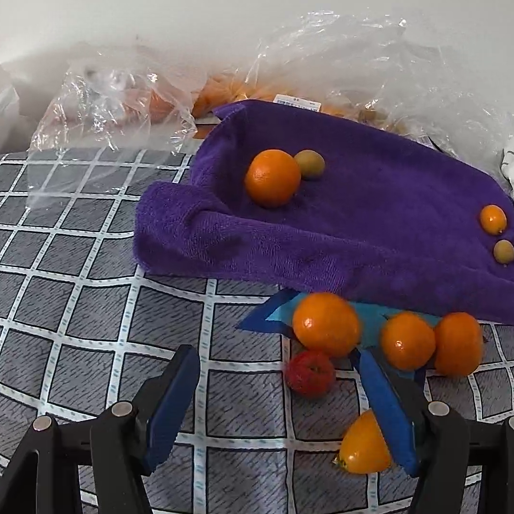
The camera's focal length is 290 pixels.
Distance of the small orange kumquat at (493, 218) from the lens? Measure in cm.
In camera coordinates, the small orange kumquat at (493, 218) has a depth of 25.3 cm.
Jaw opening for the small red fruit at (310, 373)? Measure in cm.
For the small red fruit at (310, 373), the width is 2.3 cm.
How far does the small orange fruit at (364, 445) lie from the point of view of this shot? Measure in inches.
The depth of the small orange fruit at (364, 445) is 4.2 in.
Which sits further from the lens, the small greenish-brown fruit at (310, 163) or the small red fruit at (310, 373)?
Comparing the small red fruit at (310, 373) with the small greenish-brown fruit at (310, 163), the object at greater depth is the small greenish-brown fruit.
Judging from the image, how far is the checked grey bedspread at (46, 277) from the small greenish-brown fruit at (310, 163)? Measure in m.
From the checked grey bedspread at (46, 277) to the small greenish-brown fruit at (310, 163) it is 0.217 m.
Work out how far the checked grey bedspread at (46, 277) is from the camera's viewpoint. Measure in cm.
The distance from the camera to the checked grey bedspread at (46, 277) is 14.3 cm.
